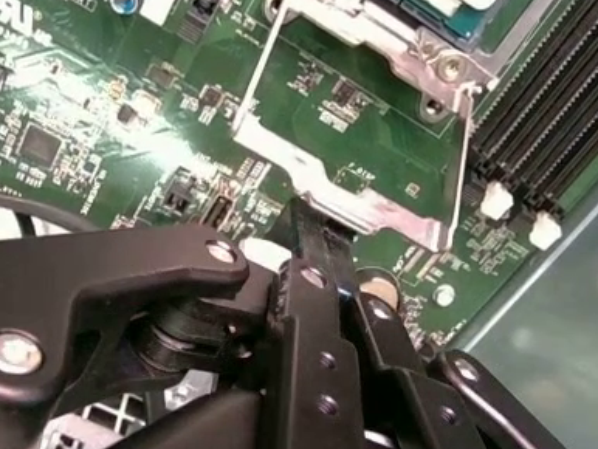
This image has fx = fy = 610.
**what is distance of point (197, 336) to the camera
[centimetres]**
11.2

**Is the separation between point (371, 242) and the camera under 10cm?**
No.

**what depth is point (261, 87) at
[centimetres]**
19.0

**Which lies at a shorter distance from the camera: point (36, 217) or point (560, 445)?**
point (560, 445)

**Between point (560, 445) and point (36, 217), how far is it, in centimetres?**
16.2

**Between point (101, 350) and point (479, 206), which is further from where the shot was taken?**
point (479, 206)

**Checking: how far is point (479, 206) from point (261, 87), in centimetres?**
8.2

